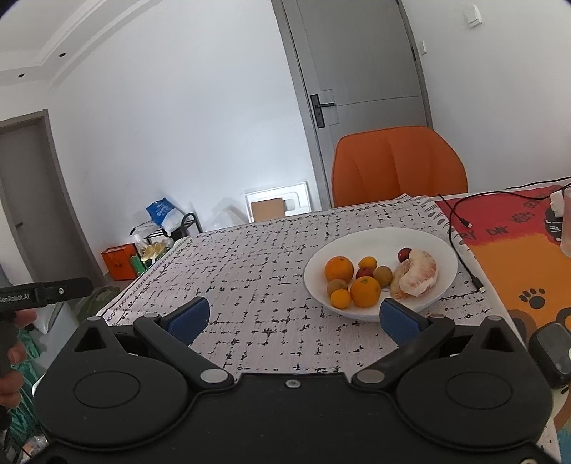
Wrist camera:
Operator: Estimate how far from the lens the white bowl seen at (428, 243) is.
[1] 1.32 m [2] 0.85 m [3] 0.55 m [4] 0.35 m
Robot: 4
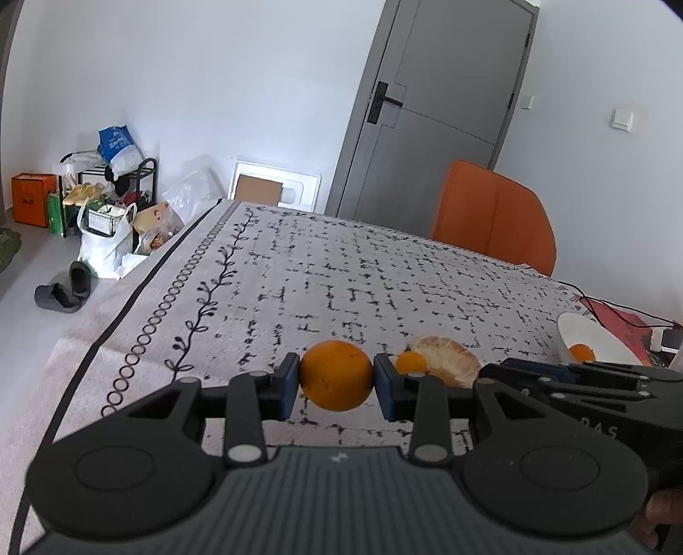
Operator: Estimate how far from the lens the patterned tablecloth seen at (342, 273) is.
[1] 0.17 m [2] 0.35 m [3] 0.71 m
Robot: 2
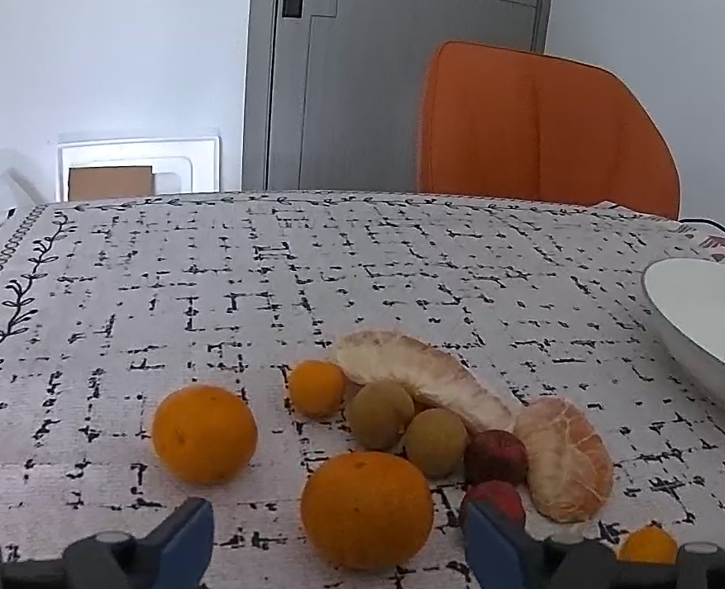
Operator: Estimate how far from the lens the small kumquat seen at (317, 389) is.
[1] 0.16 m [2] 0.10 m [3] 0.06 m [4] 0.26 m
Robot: 4
